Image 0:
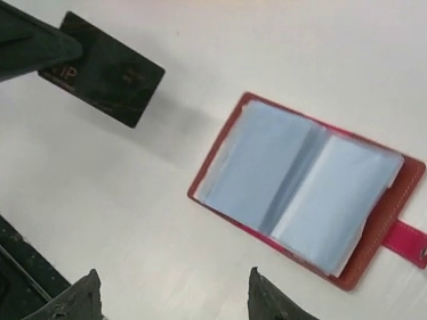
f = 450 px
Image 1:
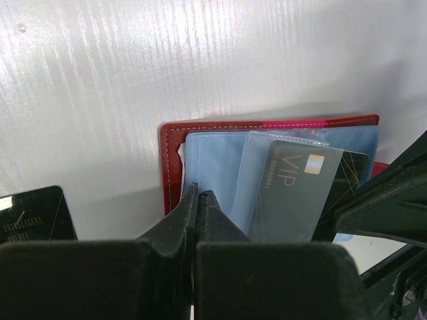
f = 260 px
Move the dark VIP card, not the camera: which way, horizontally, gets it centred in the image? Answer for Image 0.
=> Right.
